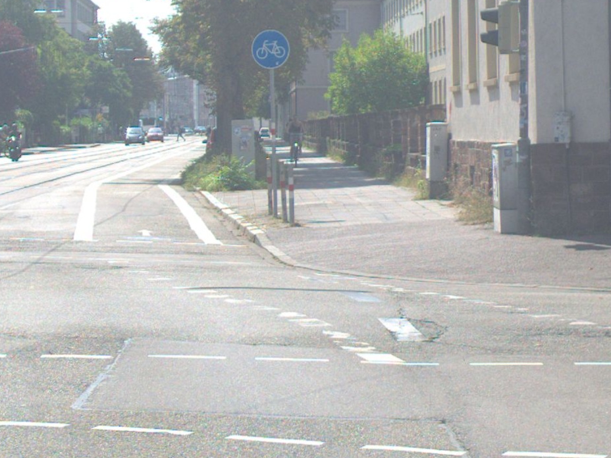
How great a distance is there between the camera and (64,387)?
13.2 meters

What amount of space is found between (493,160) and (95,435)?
76.6 ft

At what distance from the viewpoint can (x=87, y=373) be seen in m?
14.0

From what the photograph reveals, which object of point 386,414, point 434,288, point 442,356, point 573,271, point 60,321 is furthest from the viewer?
point 573,271

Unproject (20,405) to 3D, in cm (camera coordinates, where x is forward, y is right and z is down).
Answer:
(1246, -157, 96)

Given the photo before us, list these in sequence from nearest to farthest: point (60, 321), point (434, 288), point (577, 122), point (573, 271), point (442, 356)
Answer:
1. point (442, 356)
2. point (60, 321)
3. point (434, 288)
4. point (573, 271)
5. point (577, 122)

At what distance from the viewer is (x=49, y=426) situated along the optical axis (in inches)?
454

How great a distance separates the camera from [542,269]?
78.4 feet

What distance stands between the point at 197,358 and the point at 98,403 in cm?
230

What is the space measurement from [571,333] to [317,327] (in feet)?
6.19

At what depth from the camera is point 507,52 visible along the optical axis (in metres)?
32.3

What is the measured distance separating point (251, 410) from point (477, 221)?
1858 centimetres

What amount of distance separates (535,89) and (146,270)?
7.61 meters

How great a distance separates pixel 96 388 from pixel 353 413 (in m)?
1.74

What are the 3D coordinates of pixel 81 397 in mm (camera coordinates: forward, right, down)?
(12812, -1266, 946)

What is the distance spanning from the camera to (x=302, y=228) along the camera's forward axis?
3152cm

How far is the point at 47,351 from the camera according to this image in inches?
595

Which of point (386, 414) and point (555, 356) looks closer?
point (386, 414)

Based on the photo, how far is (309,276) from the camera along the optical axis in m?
23.1

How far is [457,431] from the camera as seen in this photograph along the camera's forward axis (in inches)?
468

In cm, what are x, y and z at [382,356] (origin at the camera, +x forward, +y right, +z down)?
(1526, 52, 86)

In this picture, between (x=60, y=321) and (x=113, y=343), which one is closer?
(x=113, y=343)

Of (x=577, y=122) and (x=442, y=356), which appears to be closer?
(x=442, y=356)
